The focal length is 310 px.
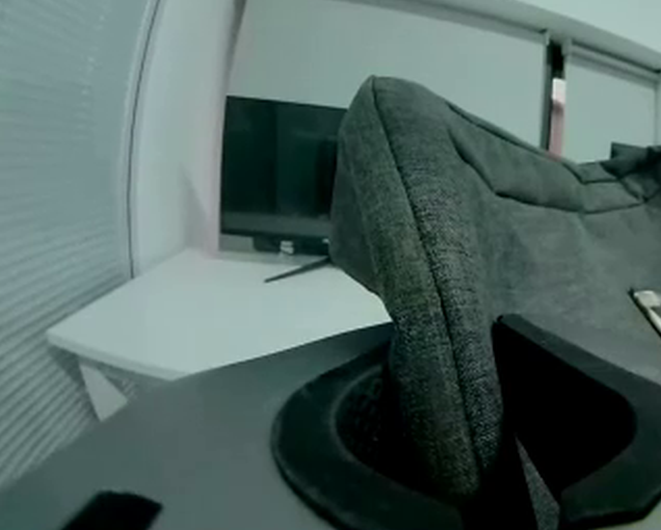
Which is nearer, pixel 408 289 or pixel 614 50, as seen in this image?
pixel 408 289

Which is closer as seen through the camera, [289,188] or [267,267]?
[289,188]

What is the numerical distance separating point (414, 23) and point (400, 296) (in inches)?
49.32

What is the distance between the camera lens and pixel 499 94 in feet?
3.215

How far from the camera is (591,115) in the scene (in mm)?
994

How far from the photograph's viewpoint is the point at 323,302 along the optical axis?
32.07 inches

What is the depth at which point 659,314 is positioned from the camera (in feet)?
0.442

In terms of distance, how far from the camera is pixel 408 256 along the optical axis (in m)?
0.092

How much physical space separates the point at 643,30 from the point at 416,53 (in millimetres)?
1137

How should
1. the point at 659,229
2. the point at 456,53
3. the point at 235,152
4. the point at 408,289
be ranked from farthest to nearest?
the point at 456,53
the point at 235,152
the point at 659,229
the point at 408,289

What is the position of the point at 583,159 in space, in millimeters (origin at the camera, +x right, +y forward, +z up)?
(1138, 1069, 438)

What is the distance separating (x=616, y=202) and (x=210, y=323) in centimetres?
72.6

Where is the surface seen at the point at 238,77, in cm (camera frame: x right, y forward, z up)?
(-38.2, 107.2, 63.7)

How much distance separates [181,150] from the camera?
3.259 ft

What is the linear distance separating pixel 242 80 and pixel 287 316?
0.853 metres

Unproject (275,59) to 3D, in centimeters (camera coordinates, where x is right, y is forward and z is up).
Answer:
(-25.2, 103.5, 70.9)

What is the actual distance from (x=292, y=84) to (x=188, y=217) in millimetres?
574

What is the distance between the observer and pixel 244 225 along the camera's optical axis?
912 millimetres

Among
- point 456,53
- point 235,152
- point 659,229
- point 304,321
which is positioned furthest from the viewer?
point 456,53

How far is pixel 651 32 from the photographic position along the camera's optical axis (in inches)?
25.26

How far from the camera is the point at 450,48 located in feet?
3.101

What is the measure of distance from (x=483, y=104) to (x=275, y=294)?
3.231 feet
